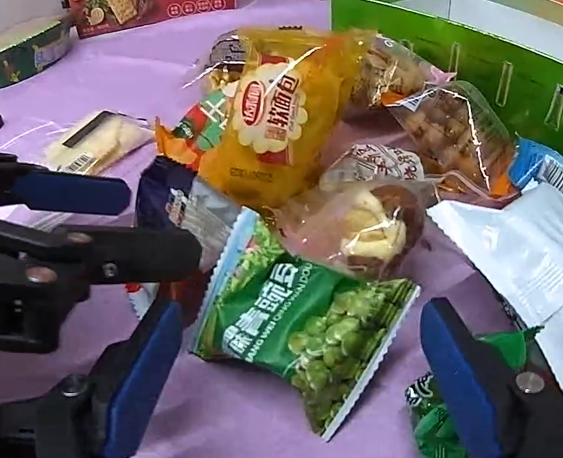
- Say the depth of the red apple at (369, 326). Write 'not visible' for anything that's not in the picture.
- not visible
- Find the green box. Give the pixel, then the depth in inches. Write 'not visible' for anything that's not in the picture.
- (512, 85), 7.7 inches
- Report the depth value at the point at (449, 363).
- 3.5 inches.
